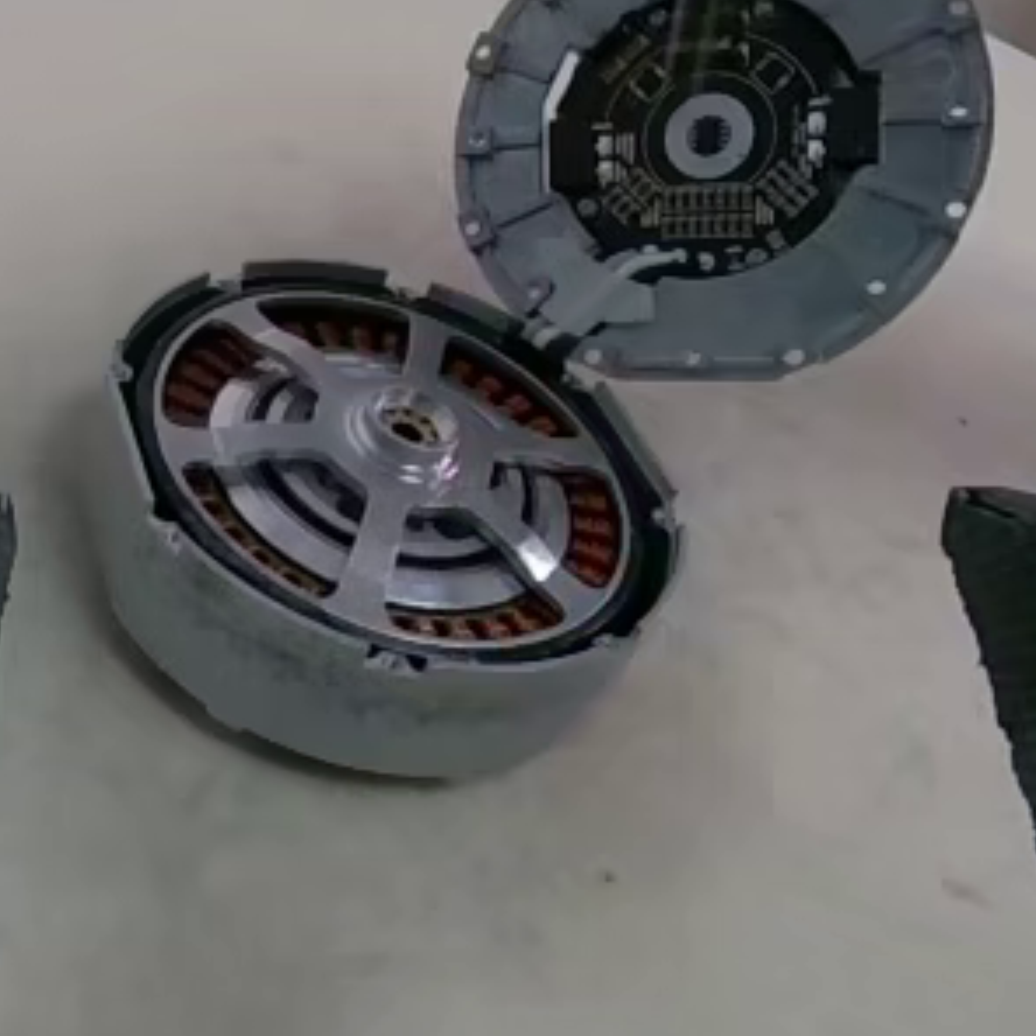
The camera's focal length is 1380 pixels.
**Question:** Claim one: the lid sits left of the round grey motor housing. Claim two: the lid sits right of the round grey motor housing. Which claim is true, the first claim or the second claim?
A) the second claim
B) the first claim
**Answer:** A)

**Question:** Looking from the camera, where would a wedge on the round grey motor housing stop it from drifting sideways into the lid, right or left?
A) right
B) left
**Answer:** A)

